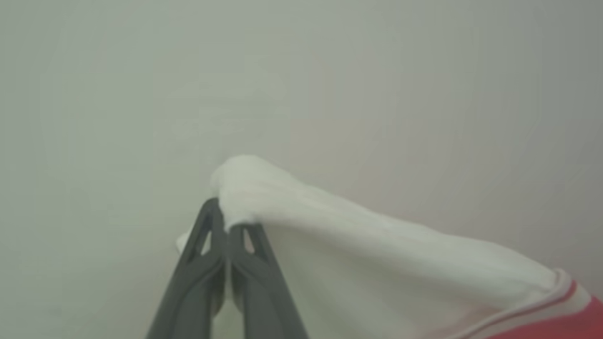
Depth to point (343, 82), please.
8.5 inches
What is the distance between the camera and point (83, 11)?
6.8 inches
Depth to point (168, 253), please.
8.5 inches
